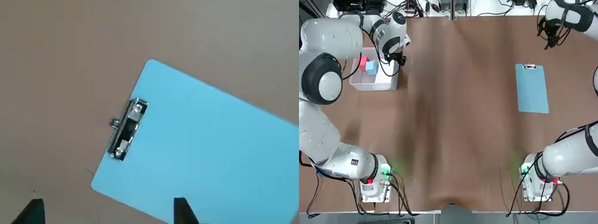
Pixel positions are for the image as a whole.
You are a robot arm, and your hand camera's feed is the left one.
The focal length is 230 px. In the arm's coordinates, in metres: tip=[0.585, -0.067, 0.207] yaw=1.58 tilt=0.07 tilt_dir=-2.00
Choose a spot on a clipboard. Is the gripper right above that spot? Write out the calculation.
Clipboard: at (213, 148)
Spot straight below the gripper: (127, 144)
Error right in the image ≈ 0.130 m
Error up in the image ≈ -0.006 m
Image right, in the arm's axes = (cos(yaw), sin(yaw)) = (cos(1.58), sin(1.58)) = (-0.009, 1.000)
Image up, in the arm's axes = (-sin(yaw), cos(yaw)) = (-1.000, -0.009)
Move = error right × image right + error up × image up = 0.130 × (-0.009, 1.000) + (-0.006) × (-1.000, -0.009) = (0.005, 0.130) m
Goal = tip + move = (0.585, -0.067) + (0.005, 0.130) = (0.590, 0.063) m
Length of the move = √(0.005² + 0.130²) = 0.130 m
Lined up (within 0.02 m)? 0.130 ≥ 0.02, so no
